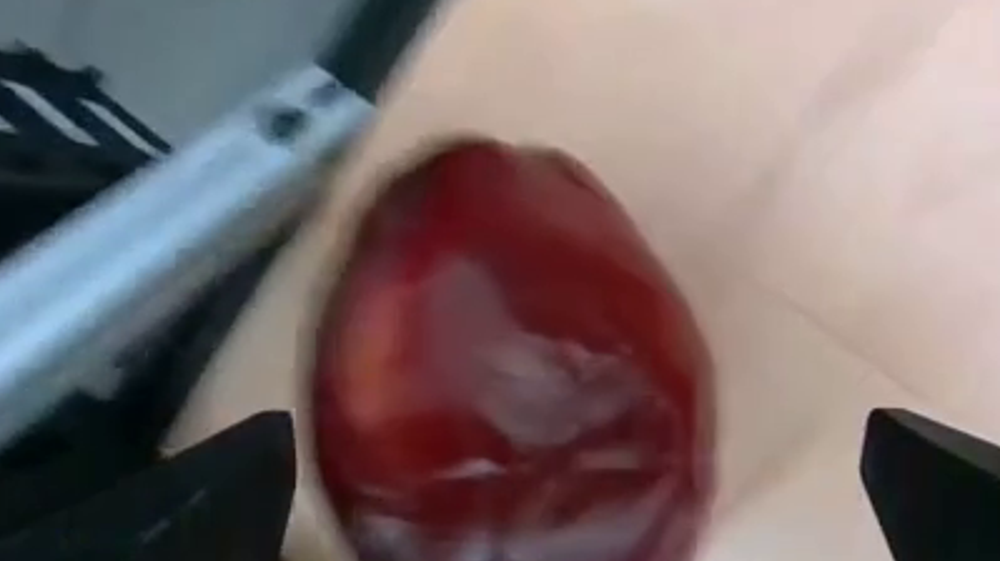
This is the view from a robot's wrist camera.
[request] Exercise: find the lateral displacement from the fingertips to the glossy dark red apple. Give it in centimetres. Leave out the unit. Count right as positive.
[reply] -0.8
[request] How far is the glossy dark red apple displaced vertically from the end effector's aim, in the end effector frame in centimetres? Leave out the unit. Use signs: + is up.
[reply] 0.4
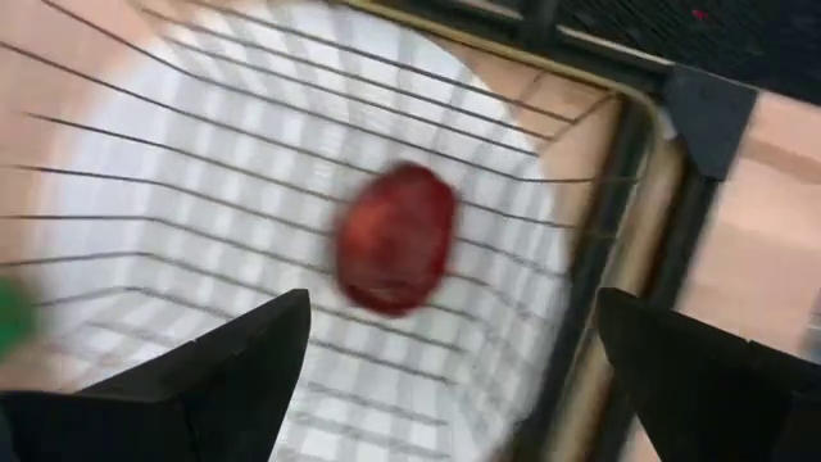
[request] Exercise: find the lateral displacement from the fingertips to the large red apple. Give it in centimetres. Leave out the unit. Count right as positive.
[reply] -2.0
